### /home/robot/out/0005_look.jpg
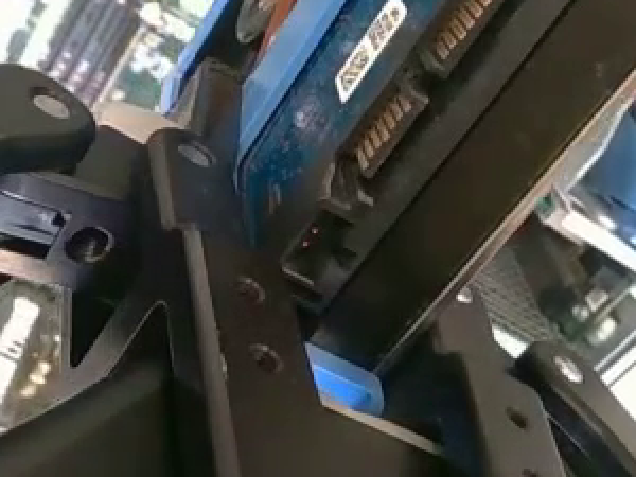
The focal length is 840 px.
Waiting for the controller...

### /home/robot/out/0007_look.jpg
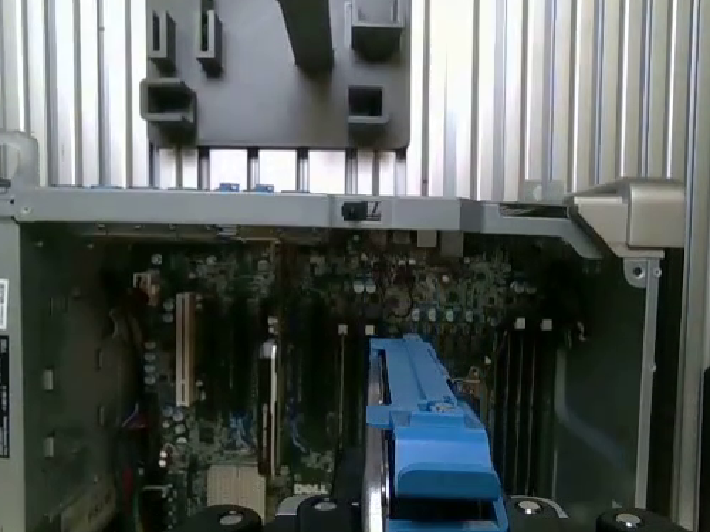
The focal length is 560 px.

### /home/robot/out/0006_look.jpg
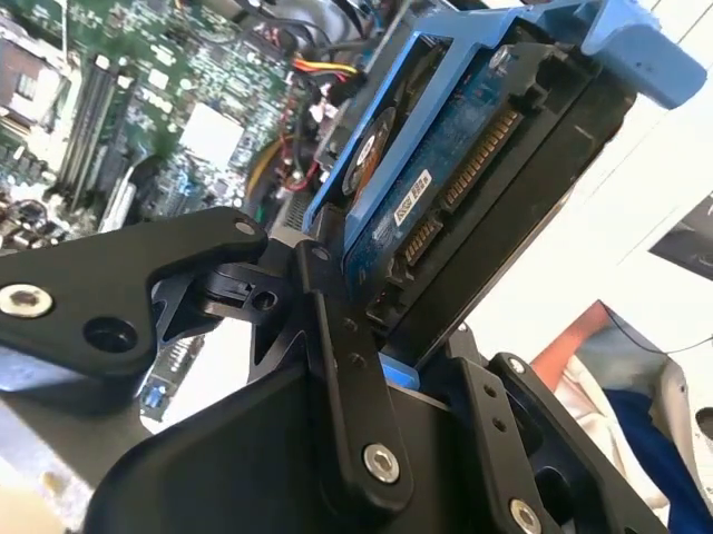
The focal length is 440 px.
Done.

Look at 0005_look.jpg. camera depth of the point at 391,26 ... 0.105 metres
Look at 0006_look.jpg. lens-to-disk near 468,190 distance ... 0.095 metres
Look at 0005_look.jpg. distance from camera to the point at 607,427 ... 0.108 metres
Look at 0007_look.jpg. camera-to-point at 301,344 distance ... 0.431 metres
